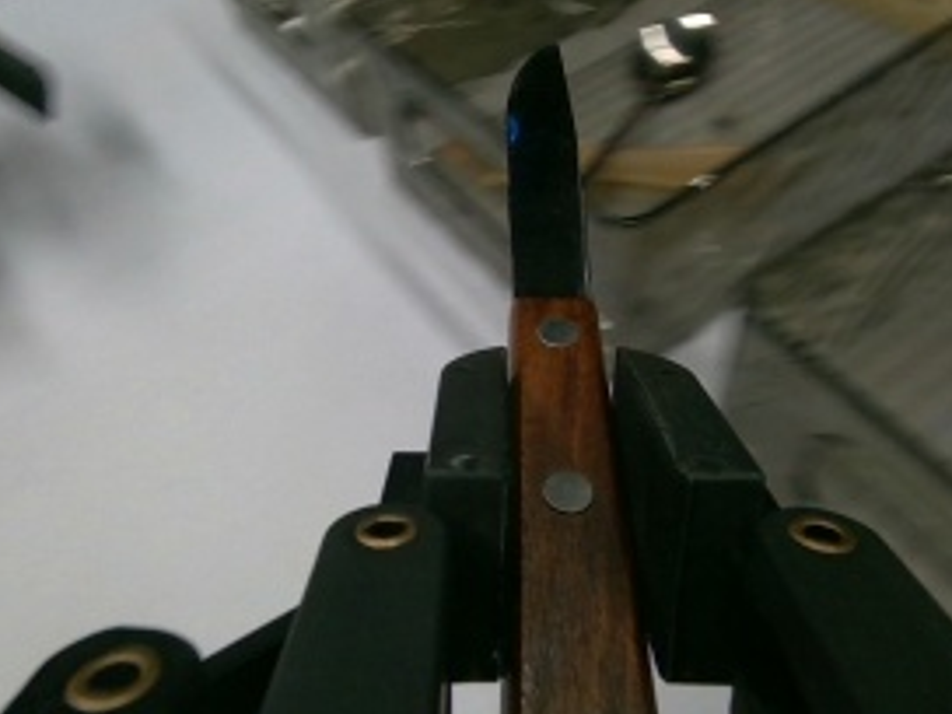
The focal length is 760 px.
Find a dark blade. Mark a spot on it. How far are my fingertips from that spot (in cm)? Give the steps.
Where the fingertips would meet: at (543, 398), depth ≈ 11.2 cm
Dark blade: at (544, 180), depth ≈ 13.4 cm
Forward = object depth − fingertip depth = 13.4 − 11.2 = 2.2 cm
Right of the fingertips ≈ 0.2 cm
Down from the fingertips ≈ -3.7 cm
Straight-line distance = √(forward² + right² + down²) = √(2.2² + 0.2² + (-3.7)²) = 4.3 cm
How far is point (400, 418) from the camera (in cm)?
25.8
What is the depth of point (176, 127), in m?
0.378
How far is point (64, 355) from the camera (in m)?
0.294
